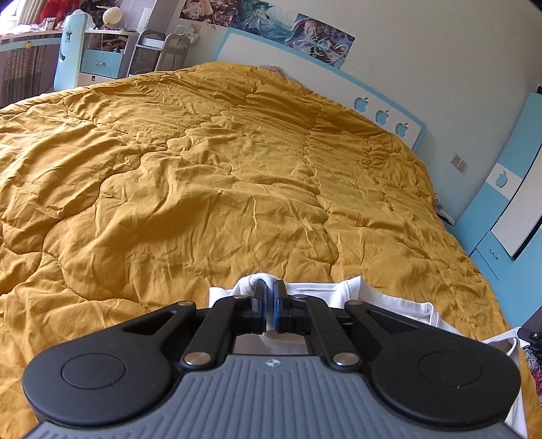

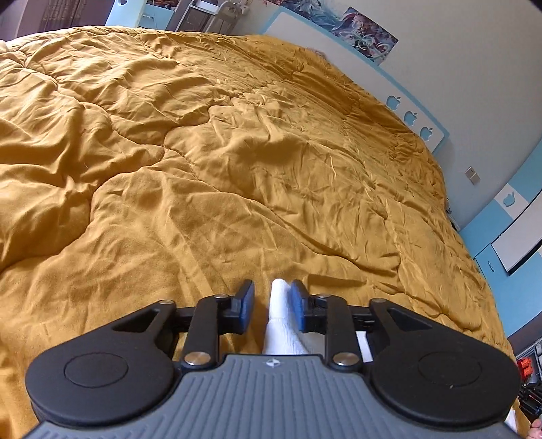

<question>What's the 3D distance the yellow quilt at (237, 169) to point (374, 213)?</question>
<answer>around 25.7cm</answer>
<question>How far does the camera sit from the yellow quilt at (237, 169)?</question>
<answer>around 25.4cm</answer>
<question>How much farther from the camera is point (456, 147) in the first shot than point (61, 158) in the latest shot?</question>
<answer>140.6cm</answer>
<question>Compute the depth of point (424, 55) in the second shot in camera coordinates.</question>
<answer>around 125.2cm</answer>
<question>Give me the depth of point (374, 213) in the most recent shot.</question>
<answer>around 40.1cm</answer>
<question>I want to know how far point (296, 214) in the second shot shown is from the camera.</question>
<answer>around 27.1cm</answer>
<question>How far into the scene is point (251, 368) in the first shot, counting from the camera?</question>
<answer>around 5.7cm</answer>
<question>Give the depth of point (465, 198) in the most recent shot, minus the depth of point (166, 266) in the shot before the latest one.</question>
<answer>151.4cm</answer>
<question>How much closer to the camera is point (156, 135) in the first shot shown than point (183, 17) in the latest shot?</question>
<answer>58.9cm</answer>
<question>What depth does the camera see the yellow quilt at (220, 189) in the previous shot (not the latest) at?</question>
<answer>around 37.2cm</answer>
